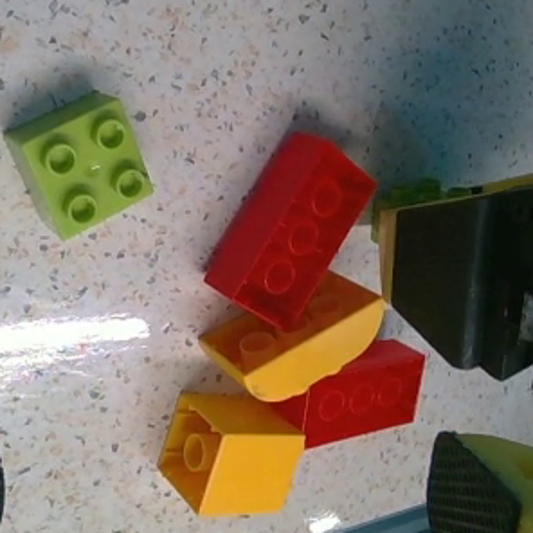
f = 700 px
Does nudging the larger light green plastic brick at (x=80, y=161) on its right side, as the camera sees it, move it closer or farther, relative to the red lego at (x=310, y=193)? Farther.
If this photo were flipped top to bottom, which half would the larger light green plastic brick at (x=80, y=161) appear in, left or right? Left.
